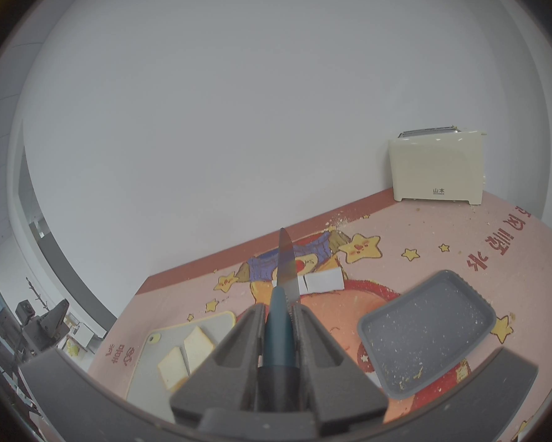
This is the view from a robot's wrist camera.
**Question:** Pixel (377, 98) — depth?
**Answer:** Looks like 12.6 inches.

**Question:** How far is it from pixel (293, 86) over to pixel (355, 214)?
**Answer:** Roughly 14.2 inches in a straight line.

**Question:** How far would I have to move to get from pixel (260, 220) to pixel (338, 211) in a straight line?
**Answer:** Looks like 9.0 inches.

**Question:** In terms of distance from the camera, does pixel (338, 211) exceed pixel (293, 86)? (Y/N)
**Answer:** Y

